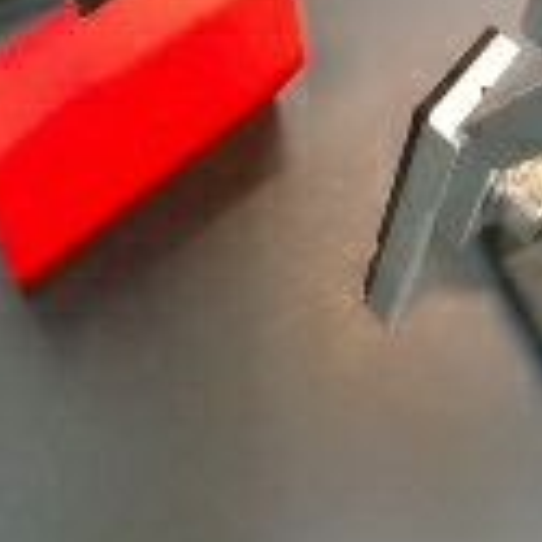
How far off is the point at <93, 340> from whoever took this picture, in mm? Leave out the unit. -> 194
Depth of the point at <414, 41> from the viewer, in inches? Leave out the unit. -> 9.8
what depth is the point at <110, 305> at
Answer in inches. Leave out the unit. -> 7.8
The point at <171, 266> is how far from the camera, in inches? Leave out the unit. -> 8.1
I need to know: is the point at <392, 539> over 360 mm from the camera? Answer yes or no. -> no
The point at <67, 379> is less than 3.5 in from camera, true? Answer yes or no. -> no
